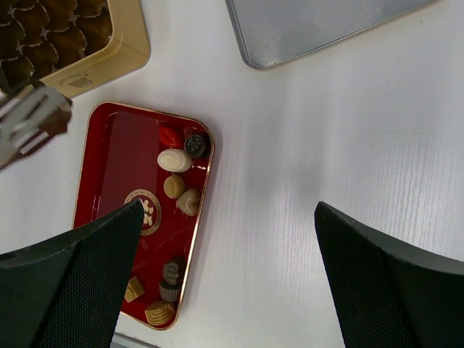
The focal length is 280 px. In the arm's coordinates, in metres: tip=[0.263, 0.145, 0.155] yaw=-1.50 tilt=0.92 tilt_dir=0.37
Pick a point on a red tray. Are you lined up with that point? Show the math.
Red tray: pixel (121, 172)
Going straight down, the gripper lands at: (282, 190)
Error right in the picture ≈ -0.195 m
Error up in the picture ≈ 0.016 m
Picture right, in the arm's axes = (cos(yaw), sin(yaw)) = (cos(-1.50), sin(-1.50)) = (0.071, -0.997)
Picture up, in the arm's axes = (-sin(yaw), cos(yaw)) = (0.997, 0.071)
Move = error right × picture right + error up × picture up = -0.195 × (0.071, -0.997) + 0.016 × (0.997, 0.071) = (0.002, 0.196) m
Target = tip + move = (0.263, 0.145) + (0.002, 0.196) = (0.265, 0.341) m
Distance to move = √(0.002² + 0.196²) = 0.196 m
Lined up (within 0.02 m)? 0.196 ≥ 0.02, so no
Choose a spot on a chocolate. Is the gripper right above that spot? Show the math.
Chocolate: pixel (170, 293)
Going straight down, the gripper lands at: (282, 190)
Error right in the picture ≈ -0.118 m
Error up in the picture ≈ -0.116 m
Picture right, in the arm's axes = (cos(yaw), sin(yaw)) = (cos(-1.50), sin(-1.50)) = (0.071, -0.997)
Picture up, in the arm's axes = (-sin(yaw), cos(yaw)) = (0.997, 0.071)
Move = error right × picture right + error up × picture up = -0.118 × (0.071, -0.997) + (-0.116) × (0.997, 0.071) = (-0.124, 0.109) m
Target = tip + move = (0.263, 0.145) + (-0.124, 0.109) = (0.139, 0.254) m
Distance to move = √((-0.124)² + 0.109²) = 0.165 m
Lined up (within 0.02 m)? 0.165 ≥ 0.02, so no
